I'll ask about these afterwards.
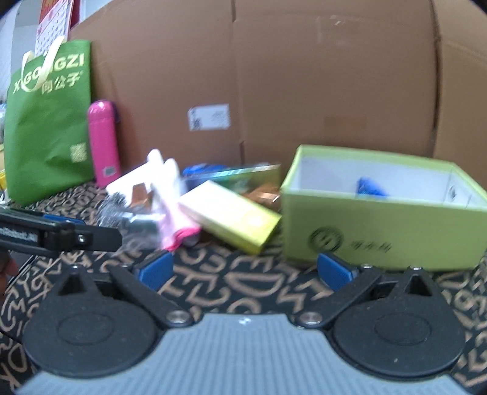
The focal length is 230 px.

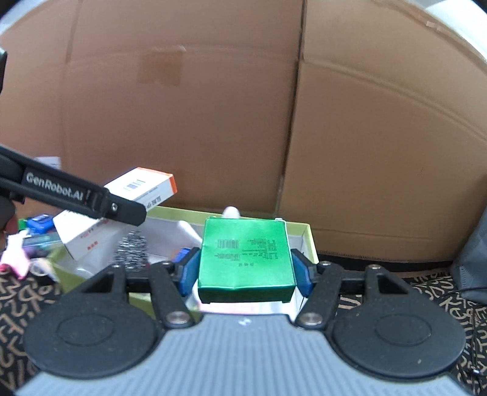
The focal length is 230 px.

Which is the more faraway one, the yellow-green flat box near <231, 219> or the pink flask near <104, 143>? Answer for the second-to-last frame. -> The pink flask
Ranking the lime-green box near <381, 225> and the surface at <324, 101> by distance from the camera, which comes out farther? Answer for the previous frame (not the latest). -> The surface at <324, 101>
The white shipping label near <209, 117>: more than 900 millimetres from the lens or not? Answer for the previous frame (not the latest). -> No
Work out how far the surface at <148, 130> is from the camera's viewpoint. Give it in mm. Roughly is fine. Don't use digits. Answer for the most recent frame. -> Two hundred sixty millimetres
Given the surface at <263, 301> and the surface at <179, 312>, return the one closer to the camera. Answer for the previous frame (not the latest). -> The surface at <179, 312>
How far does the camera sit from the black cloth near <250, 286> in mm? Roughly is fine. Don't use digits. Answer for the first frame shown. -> Two hundred ten millimetres
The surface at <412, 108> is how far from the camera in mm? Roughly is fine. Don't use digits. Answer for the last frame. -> Two hundred one millimetres
